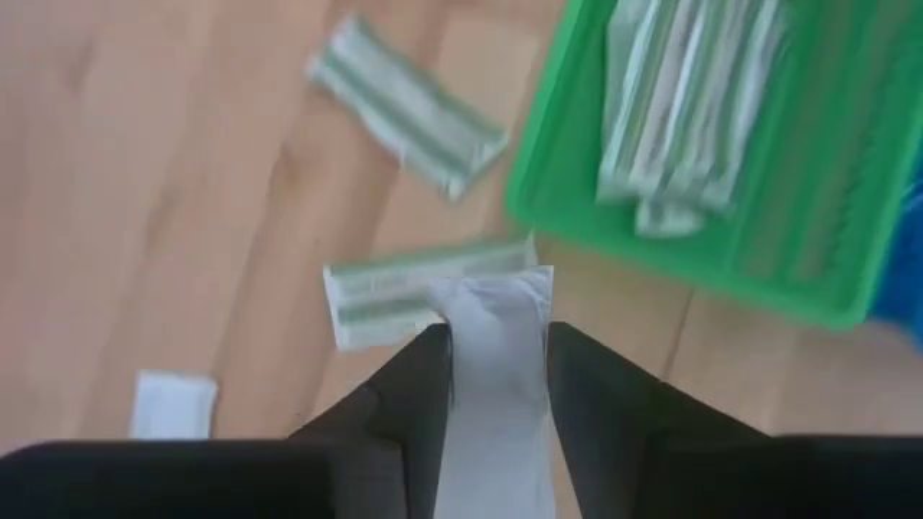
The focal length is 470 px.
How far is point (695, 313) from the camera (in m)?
0.20
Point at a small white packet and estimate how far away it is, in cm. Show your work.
Location: (175, 395)
Edges: (135, 403), (211, 412)
Span in the image = √((211 - 135)² + (412 - 403)²) = 77 px
True span ≈ 3.3 cm
Distance = focal length × true span / span in the image = 470 × 3.3 / 77 = 20.1 cm
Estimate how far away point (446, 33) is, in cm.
20.2
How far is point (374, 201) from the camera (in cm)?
20.0
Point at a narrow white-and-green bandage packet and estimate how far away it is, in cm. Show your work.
Location: (424, 124)
Edges: (328, 49), (482, 169)
Span in the image = √((482 - 328)² + (169 - 49)²) = 195 px
True span ≈ 8.4 cm
Distance = focal length × true span / span in the image = 470 × 8.4 / 195 = 20.2 cm
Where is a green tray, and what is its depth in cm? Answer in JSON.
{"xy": [867, 38], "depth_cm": 16.5}
